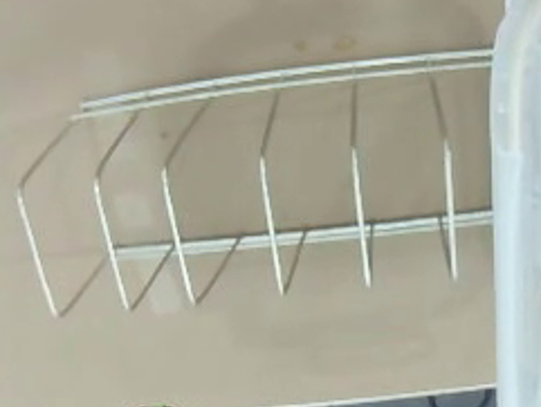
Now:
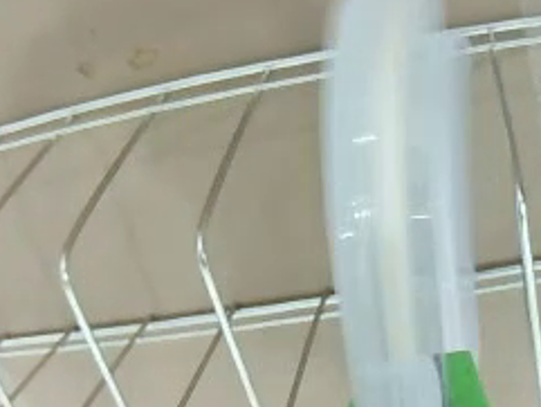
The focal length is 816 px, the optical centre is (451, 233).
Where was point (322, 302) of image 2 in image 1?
[439, 220]
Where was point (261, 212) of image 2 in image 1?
[407, 154]
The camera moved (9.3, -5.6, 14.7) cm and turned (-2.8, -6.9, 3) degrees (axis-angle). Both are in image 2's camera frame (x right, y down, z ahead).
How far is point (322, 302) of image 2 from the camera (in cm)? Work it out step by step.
Match in image 1: (439, 220)
Lens distortion: small
Without the rotation = (439, 220) rotated by (2.8, 6.9, -3) degrees = (536, 178)
Disparity in x = 536 − 322 = 214 px
Pixels from centre = 536 − 451 = 85 px
Depth = (focal length × move right − pixels from centre × move ahead) / disparity = (816 × 9.3 − 85 × 14.7) / 214 = (7588.8 − 1249.5) / 214 = 6339.3 / 214 = 29.6 cm
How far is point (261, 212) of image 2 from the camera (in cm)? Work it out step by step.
Match in image 1: (407, 154)
Lens distortion: small
Without the rotation = (407, 154) rotated by (2.8, 6.9, -3) degrees = (500, 113)
Disparity in x = 500 − 261 = 239 px
Pixels from centre = 500 − 451 = 49 px
Depth = (focal length × move right − pixels from centre × move ahead) / disparity = (816 × 9.3 − 49 × 14.7) / 239 = (7588.8 − 720.3) / 239 = 6868.5 / 239 = 28.7 cm
